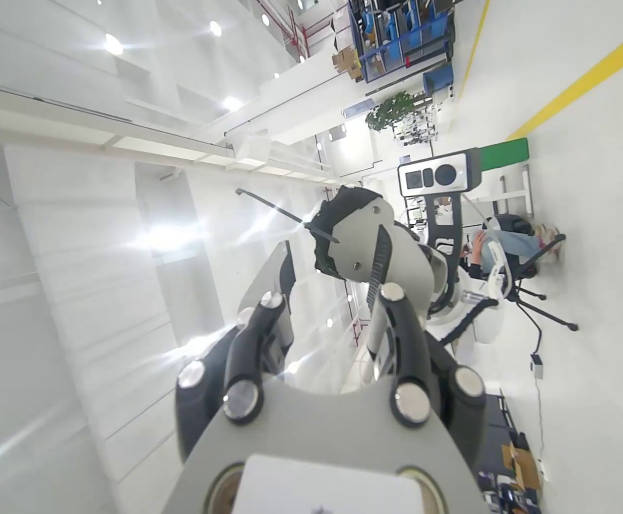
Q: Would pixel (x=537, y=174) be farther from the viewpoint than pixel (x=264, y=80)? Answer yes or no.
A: No
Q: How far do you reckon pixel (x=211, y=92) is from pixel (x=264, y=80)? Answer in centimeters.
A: 162 cm
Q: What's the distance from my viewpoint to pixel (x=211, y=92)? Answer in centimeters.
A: 437 cm
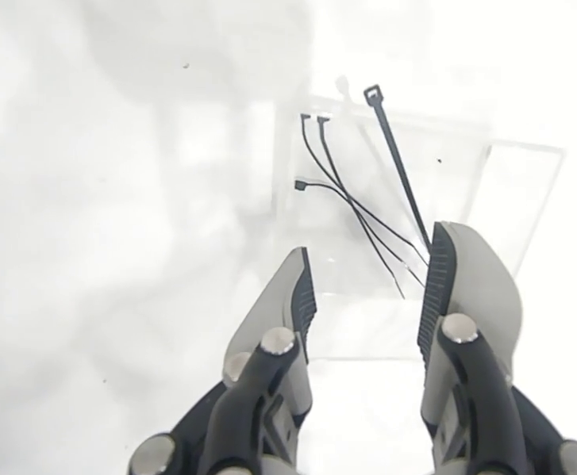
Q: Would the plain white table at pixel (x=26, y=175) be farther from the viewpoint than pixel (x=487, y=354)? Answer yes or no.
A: Yes
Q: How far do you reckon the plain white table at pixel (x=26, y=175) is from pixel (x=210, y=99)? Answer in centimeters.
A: 8 cm
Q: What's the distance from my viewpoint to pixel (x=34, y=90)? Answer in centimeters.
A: 15 cm
